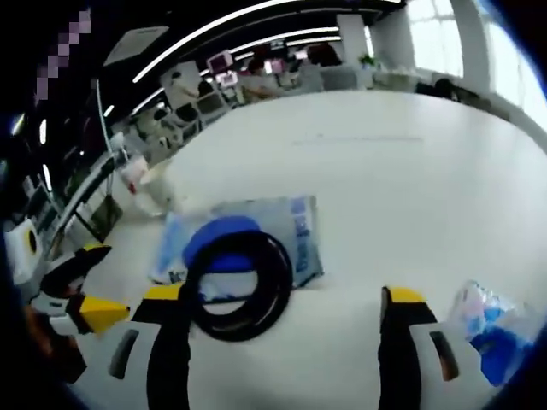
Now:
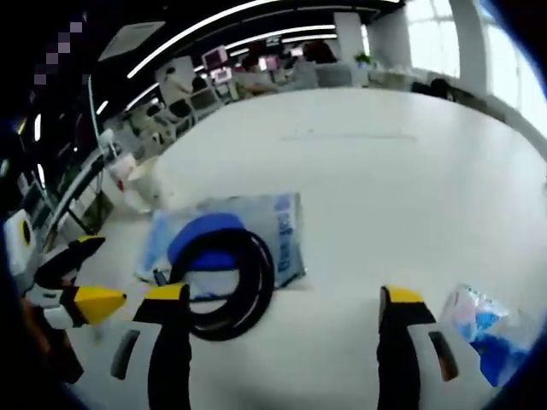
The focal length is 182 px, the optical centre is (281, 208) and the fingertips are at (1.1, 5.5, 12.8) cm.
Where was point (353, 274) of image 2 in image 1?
[368, 273]
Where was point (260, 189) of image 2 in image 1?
[272, 192]
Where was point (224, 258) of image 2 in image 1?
[241, 260]
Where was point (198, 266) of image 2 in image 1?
[215, 269]
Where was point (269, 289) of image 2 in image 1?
[288, 289]
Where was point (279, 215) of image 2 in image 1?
[295, 218]
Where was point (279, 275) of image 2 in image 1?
[298, 275]
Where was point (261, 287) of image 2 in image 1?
[279, 287]
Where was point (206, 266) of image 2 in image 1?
[223, 268]
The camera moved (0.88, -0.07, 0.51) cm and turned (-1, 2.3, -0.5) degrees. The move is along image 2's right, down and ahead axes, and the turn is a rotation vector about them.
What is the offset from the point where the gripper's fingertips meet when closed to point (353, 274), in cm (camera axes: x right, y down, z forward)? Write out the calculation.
Match in image 1: (368, 273)
Lens distortion: too large to triangulate
Estimated depth ≈ 14.1 cm
Right of the camera ≈ 6.2 cm
Down from the camera ≈ 5.7 cm
From the fingertips = (right, down, depth) - fingertips = (6.2, 5.7, 14.1) - (1.1, 5.5, 12.8) = (5.1, 0.2, 1.3) cm
Between the fingers? no
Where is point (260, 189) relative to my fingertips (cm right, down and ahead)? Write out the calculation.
Match in image 1: (272, 192)
Lens distortion: small
Corrected for the turn = (272, 192) rotated by (1, -2.3, 0.5) degrees = (265, 189)
Shift in x = 265 - 260 = 5 px, too small to triangulate
Estimated depth ≈ 25.0 cm
Right of the camera = (x - centre x) × depth / focal length = (260 - 281) × 25.0 / 182 = -2.9 cm
Down from the camera = (y - centre y) × depth / focal length = (189 - 208) × 25.0 / 182 = -2.6 cm
From the fingertips = (right, down, depth) - fingertips = (-2.9, -2.6, 25.0) - (1.1, 5.5, 12.8) = (-4.0, -8.1, 12.2) cm
Between the fingers? no
